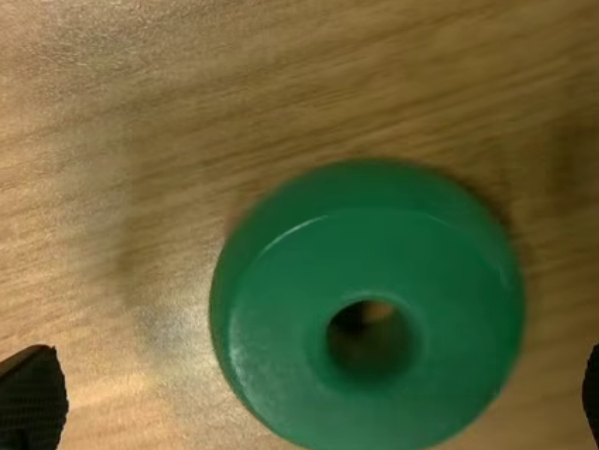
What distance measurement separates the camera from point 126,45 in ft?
0.323

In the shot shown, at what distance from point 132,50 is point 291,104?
0.030 m

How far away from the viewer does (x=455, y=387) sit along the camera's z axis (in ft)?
0.327

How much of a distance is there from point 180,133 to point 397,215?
44 mm

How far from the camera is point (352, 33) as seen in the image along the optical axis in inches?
3.79

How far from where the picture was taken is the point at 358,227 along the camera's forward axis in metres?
0.090

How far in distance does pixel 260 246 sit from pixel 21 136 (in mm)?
52

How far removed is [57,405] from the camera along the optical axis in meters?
0.083

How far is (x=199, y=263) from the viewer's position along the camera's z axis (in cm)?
11.4

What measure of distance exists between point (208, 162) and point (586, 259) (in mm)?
79

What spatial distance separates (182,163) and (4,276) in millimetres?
46

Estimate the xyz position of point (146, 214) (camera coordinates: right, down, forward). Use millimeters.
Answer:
(-30, -2, 111)

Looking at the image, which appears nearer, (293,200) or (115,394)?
(293,200)

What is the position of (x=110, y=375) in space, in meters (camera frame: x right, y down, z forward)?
(-0.041, 0.033, 0.125)

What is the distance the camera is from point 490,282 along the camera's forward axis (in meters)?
0.092

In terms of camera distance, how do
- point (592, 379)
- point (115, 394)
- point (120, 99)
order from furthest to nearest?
point (115, 394) > point (120, 99) > point (592, 379)

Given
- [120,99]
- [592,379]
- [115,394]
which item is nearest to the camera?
[592,379]

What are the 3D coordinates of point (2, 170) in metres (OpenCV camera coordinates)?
(-0.058, -0.011, 0.108)

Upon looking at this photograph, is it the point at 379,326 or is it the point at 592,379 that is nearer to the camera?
the point at 592,379

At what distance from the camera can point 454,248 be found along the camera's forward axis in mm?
90

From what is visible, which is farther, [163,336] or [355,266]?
[163,336]

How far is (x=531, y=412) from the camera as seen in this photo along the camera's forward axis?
12.5 centimetres

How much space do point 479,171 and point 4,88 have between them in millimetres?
91
